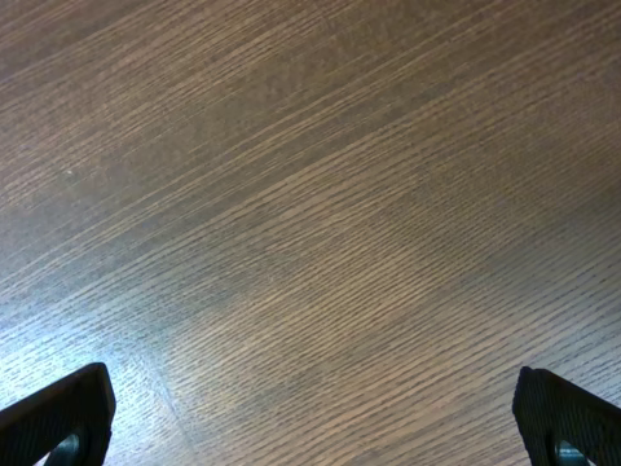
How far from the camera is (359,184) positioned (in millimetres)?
214

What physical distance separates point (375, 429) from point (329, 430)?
0.02 metres

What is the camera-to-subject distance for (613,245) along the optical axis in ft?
0.66

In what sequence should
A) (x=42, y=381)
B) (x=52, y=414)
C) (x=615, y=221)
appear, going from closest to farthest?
1. (x=52, y=414)
2. (x=615, y=221)
3. (x=42, y=381)

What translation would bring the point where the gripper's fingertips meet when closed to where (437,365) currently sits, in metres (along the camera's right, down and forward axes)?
(0.060, 0.031, 0.111)

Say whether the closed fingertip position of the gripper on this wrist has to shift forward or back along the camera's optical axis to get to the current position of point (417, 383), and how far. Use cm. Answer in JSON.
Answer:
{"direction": "forward", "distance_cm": 11.2}

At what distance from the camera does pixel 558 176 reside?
0.670ft

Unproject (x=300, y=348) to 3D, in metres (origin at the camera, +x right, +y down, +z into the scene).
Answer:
(-0.005, 0.059, 0.213)

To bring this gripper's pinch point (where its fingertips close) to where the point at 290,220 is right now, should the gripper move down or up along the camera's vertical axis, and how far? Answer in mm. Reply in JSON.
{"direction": "up", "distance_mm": 41}

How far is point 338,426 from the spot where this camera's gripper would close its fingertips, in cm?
13.1

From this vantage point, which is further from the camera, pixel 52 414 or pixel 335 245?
pixel 335 245

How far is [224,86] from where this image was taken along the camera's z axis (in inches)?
8.83

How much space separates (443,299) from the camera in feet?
0.68

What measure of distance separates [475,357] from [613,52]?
0.17 m

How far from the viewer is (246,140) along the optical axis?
222mm

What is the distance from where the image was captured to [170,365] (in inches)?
8.66

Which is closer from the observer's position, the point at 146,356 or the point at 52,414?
the point at 52,414

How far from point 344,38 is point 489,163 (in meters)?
0.10

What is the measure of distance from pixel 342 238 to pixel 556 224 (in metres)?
0.11

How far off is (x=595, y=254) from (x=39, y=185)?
11.51 inches

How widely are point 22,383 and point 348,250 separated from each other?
0.19 meters

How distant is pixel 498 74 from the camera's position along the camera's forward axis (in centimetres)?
21.0

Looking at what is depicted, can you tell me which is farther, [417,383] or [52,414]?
[417,383]

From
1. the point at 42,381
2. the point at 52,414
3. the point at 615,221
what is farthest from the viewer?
the point at 42,381

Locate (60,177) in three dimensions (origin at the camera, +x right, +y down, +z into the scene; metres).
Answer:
(-0.136, -0.030, 0.231)

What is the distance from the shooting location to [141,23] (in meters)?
0.23

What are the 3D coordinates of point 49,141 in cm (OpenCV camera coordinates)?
(-14.3, -5.0, 23.3)
